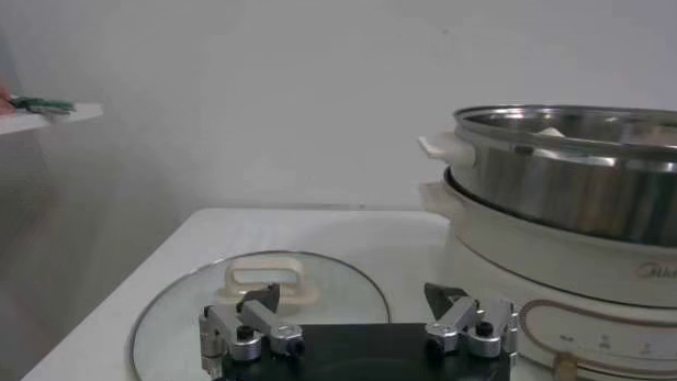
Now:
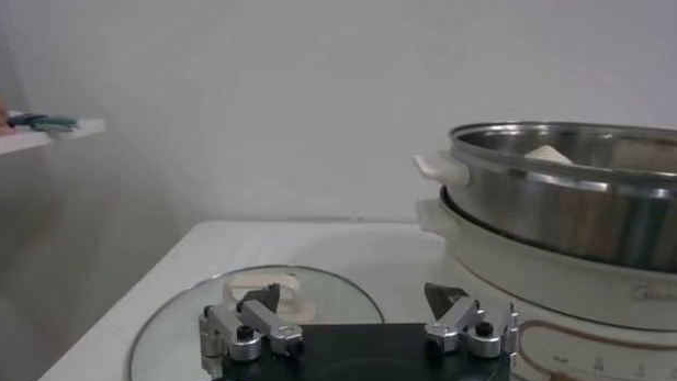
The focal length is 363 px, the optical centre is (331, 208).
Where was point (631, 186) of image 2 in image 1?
[640, 160]
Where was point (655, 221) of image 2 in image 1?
[664, 195]
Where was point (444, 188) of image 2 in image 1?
[449, 170]
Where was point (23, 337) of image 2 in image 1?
[23, 326]
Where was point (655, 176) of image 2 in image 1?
[664, 149]
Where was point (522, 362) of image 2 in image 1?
[527, 341]
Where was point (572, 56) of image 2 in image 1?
[576, 40]
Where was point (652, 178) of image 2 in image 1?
[661, 151]
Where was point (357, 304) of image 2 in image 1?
[360, 288]
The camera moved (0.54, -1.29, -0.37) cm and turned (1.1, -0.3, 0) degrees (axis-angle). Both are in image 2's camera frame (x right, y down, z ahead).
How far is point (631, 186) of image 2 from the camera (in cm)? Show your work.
Match in image 1: (640, 160)
Lens distortion: small
Without the rotation = (640, 160) rotated by (-1.1, 0.3, 0) degrees = (643, 167)
Shift in y = 167 - 186 = -19 px
Pixels from centre = 167 - 208 = -41 px
Depth = (focal length * move down - pixels from centre * move ahead) / shift = (363 * (-1.29) - (-41) * (-0.37)) / (-19) = (-468.27 - 15.17) / (-19) = -483.44 / (-19) = 25.4 cm
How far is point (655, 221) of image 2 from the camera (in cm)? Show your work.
Match in image 1: (664, 195)
Lens distortion: small
Without the rotation = (664, 195) rotated by (-1.1, 0.3, 0) degrees = (667, 202)
Shift in y = 202 - 221 = -19 px
Pixels from centre = 202 - 208 = -6 px
Depth = (focal length * move down - pixels from centre * move ahead) / shift = (363 * (-1.29) - (-6) * (-0.37)) / (-19) = (-468.27 - 2.22) / (-19) = -470.49 / (-19) = 24.8 cm
